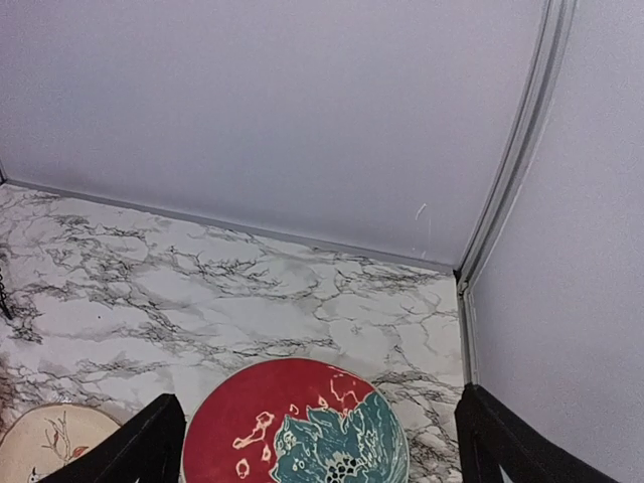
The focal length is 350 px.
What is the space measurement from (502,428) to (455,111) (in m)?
0.447

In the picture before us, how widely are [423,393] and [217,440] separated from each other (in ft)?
0.786

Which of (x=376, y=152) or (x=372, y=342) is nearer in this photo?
(x=372, y=342)

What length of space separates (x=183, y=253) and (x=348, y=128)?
0.321 meters

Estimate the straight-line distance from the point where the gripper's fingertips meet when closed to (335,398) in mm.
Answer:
268

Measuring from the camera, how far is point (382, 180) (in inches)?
20.29

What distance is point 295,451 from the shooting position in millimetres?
293

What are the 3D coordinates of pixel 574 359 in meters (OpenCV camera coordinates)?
(0.232, 0.108, 0.237)

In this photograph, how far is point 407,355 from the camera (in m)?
0.416

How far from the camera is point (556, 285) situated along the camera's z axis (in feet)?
0.979

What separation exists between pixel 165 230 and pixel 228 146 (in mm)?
187

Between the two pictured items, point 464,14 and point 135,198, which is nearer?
point 464,14

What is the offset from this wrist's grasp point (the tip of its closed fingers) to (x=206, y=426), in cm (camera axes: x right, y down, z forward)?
(-10.6, 13.0, 19.8)

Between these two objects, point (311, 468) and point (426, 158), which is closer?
point (311, 468)

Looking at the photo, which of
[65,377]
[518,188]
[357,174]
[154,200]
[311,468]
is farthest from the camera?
[154,200]

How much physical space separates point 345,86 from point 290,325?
33.1 cm

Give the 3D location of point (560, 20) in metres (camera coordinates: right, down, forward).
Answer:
(0.305, -0.269, 0.293)

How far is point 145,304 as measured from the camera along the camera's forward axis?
1.457ft

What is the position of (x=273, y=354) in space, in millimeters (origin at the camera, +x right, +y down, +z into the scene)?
(-50, 141, 406)

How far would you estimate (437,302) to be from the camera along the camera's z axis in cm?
49.2

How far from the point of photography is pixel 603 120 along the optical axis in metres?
0.240

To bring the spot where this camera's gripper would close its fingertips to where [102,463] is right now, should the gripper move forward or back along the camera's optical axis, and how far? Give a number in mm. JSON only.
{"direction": "back", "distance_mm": 40}

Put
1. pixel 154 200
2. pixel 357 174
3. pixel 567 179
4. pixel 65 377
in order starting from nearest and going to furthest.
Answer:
1. pixel 567 179
2. pixel 65 377
3. pixel 357 174
4. pixel 154 200

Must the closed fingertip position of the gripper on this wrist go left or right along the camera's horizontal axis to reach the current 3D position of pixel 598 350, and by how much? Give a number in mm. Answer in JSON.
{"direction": "right", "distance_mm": 231}

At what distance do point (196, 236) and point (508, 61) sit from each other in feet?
1.800

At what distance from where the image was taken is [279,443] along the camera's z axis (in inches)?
11.72

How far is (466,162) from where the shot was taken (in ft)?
1.528
